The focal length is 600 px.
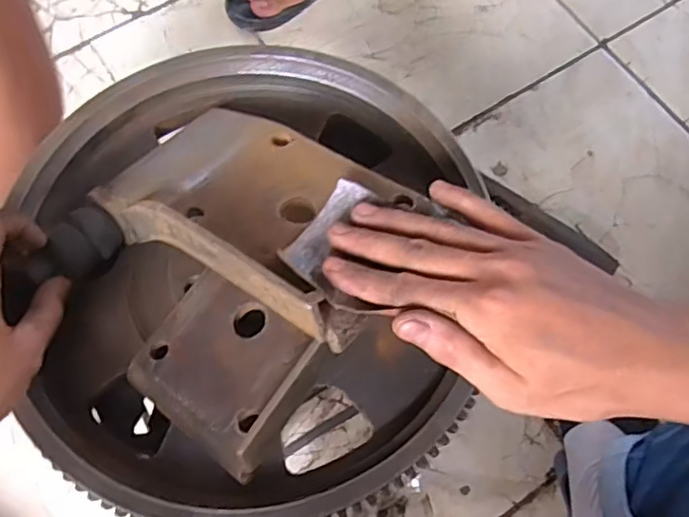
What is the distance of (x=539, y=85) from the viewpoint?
0.835m

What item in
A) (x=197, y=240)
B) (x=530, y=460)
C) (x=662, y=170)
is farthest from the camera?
(x=662, y=170)

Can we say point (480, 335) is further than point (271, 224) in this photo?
No

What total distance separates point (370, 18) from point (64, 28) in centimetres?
43.2

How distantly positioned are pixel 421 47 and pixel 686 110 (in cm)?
37.4

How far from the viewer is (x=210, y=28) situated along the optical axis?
0.843m

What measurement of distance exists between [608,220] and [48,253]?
65.0 centimetres

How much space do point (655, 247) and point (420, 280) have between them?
0.588 metres

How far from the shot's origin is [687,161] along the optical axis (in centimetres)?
78.9

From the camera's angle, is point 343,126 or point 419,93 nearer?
point 343,126

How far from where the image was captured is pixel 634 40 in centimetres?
85.7

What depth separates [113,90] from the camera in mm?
411

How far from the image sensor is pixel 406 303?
283 mm

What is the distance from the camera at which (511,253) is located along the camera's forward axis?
0.936 ft

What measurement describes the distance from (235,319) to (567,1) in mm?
772

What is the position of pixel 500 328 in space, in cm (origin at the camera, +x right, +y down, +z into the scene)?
(6.8, 3.1, 26.4)

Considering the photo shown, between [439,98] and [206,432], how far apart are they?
622 millimetres

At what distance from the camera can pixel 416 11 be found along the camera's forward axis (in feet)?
2.840

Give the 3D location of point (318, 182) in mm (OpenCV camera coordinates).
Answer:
(-15, -44, 355)

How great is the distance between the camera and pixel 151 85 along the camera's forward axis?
16.62 inches

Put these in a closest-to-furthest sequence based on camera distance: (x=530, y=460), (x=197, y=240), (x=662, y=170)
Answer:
(x=197, y=240), (x=530, y=460), (x=662, y=170)

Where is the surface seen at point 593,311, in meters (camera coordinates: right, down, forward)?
(0.110, 0.023, 0.267)

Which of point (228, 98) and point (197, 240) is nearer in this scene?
point (197, 240)
